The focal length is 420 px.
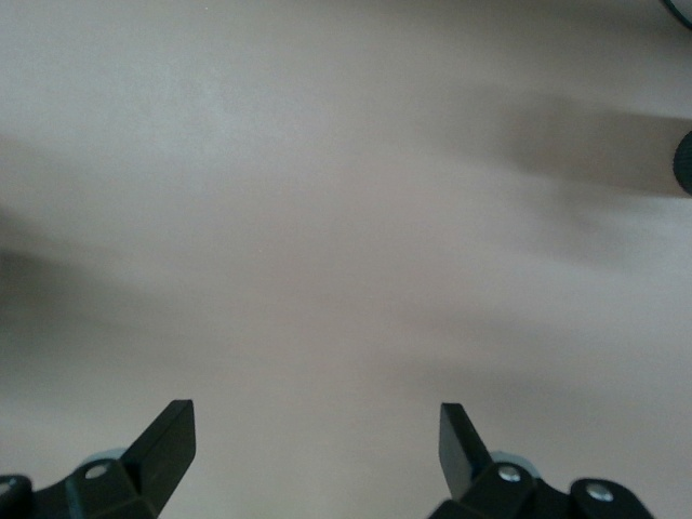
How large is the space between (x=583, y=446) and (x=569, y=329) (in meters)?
0.176

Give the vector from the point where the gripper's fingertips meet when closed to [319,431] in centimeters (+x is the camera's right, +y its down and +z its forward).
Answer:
(-3.1, 18.6, 43.6)

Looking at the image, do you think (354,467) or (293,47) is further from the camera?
(354,467)

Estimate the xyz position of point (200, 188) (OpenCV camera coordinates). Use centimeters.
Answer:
(-19.5, -9.6, 55.0)

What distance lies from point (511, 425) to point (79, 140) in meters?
0.706

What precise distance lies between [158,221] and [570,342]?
0.581 meters

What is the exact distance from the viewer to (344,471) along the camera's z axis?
0.609 metres

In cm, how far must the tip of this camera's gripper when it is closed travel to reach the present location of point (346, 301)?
40.4

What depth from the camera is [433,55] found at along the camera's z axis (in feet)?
1.688

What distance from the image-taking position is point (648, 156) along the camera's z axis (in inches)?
20.64

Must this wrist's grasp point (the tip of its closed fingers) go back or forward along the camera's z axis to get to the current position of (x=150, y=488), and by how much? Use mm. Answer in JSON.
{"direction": "back", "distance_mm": 45}

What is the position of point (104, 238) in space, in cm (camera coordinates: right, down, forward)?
(-33.2, -3.1, 56.5)

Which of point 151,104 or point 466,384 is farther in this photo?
point 466,384

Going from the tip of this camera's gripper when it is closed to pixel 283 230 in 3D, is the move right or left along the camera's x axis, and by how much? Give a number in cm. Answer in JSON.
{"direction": "left", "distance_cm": 7.5}

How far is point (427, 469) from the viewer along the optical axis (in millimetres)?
604

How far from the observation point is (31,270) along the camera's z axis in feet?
1.889

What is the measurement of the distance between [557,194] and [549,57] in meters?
0.167

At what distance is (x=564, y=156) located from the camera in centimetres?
52.8

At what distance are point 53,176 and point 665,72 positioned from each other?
79.3cm

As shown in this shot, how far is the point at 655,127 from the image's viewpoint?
0.518 metres

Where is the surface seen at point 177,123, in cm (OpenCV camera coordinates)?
(-22.1, -17.8, 53.8)

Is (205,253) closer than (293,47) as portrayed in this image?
No

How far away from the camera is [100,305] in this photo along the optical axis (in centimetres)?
58.1

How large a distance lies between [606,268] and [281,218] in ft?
1.422

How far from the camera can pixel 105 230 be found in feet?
1.849
